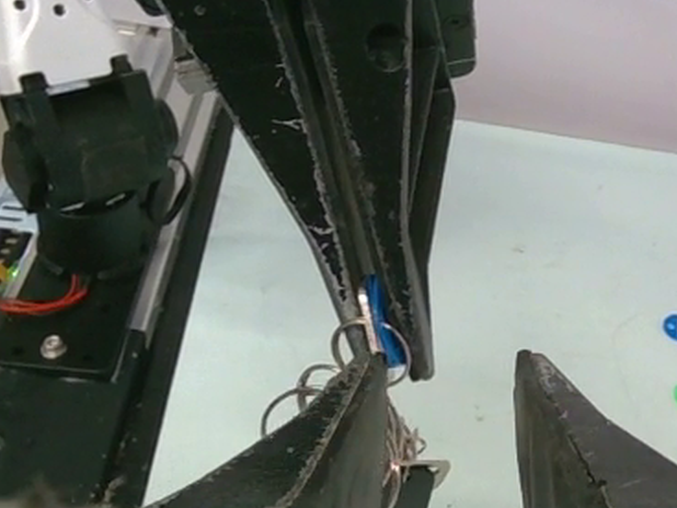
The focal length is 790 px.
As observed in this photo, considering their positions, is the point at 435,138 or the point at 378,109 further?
the point at 435,138

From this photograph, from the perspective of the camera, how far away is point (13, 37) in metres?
0.435

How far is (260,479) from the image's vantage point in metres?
0.087

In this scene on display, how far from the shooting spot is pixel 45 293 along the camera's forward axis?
53.5cm

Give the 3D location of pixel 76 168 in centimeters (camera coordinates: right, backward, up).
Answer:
(-14.1, -45.9, 4.6)

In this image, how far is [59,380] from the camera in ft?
1.619

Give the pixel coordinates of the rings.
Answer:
(311,385)

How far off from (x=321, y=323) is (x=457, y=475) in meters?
0.143

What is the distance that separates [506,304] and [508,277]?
0.100 ft

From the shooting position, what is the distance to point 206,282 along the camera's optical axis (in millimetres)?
570

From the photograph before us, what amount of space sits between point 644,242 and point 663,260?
0.95 inches

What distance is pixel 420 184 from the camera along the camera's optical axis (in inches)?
7.83

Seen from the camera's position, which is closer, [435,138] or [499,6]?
[435,138]

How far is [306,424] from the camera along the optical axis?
0.106 m

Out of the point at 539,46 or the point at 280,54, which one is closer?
the point at 280,54

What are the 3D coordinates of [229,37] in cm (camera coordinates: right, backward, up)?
(-2.0, -15.3, 4.0)

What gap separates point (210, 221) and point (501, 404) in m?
0.256

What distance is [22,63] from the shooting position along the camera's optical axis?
43.8 cm

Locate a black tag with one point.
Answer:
[403, 505]
